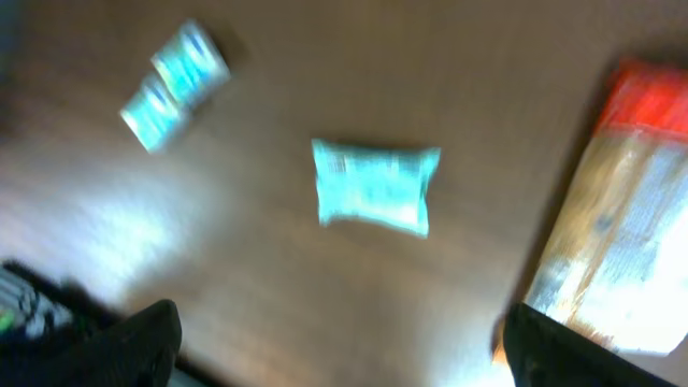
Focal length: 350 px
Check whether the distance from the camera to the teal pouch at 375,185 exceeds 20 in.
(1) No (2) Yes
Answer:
1
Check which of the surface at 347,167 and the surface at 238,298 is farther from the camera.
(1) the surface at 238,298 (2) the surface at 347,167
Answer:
1
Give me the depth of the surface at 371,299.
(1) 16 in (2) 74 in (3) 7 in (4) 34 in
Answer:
1
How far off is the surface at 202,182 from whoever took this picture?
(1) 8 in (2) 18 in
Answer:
2
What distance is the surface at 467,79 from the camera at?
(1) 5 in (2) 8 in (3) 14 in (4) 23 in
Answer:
3
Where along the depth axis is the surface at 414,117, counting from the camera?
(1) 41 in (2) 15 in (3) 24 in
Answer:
2
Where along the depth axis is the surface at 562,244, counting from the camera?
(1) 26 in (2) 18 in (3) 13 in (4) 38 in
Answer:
3
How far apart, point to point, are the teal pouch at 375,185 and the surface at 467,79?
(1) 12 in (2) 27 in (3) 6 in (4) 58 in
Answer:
3
